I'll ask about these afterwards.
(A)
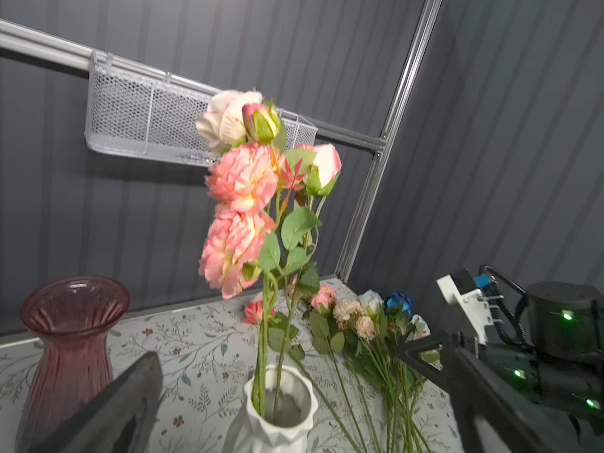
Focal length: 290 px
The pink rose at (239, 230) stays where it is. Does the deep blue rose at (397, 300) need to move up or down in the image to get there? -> Up.
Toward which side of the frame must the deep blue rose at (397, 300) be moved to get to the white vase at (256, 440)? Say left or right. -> Left.
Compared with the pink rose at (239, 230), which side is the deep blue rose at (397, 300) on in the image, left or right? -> Right.
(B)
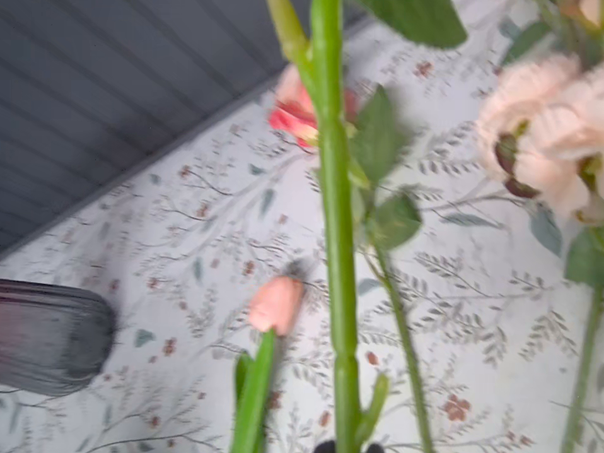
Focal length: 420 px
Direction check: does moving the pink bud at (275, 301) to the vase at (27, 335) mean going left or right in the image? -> Left.
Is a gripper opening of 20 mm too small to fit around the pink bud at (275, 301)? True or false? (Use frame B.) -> True.
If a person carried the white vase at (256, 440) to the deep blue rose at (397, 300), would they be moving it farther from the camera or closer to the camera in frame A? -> Farther.
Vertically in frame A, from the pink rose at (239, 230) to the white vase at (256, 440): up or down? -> Down.
